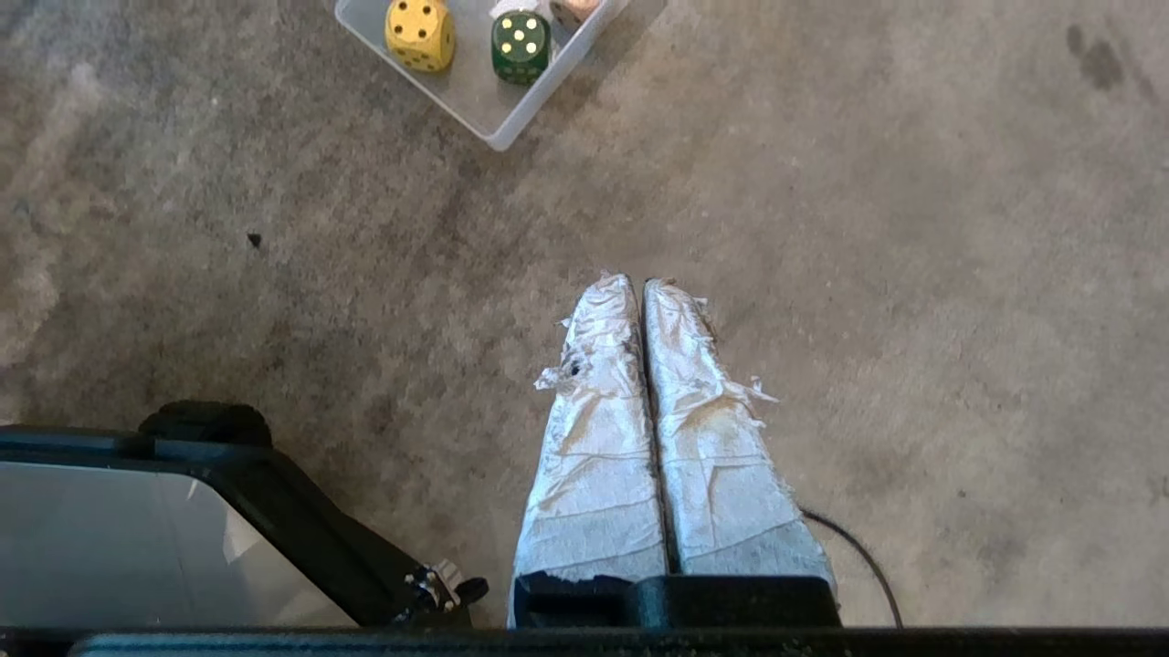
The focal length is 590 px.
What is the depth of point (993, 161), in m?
0.588
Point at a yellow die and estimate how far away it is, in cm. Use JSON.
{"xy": [419, 34], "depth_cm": 52.7}
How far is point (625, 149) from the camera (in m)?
0.582
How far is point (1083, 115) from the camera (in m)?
0.591
